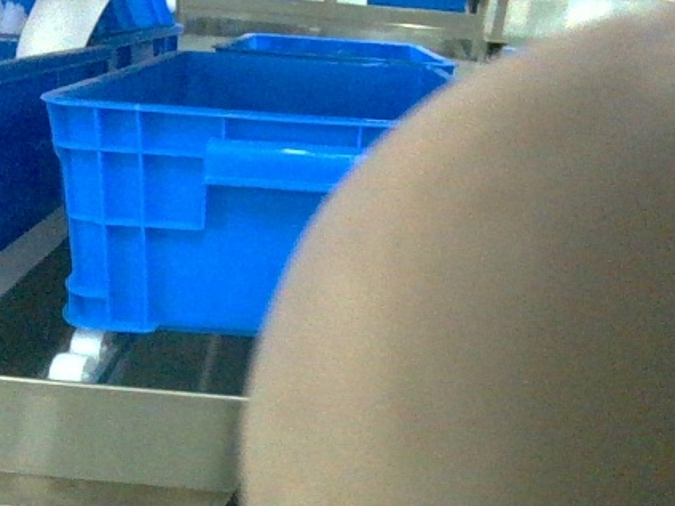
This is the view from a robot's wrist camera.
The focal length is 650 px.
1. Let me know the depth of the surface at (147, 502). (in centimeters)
Around 38.1 centimeters.
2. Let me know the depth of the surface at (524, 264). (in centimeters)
Around 5.6 centimeters.
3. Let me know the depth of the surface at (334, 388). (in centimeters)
Around 6.5 centimeters.
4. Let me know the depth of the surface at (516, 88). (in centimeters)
Around 6.6 centimeters.
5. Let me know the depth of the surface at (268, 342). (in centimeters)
Around 8.1 centimeters.
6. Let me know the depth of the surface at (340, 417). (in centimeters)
Around 6.4 centimeters.
